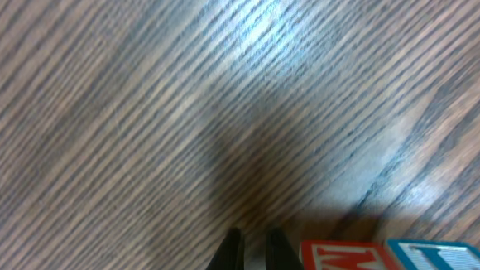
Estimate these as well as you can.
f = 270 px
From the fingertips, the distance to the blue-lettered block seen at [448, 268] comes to 0.063 meters.
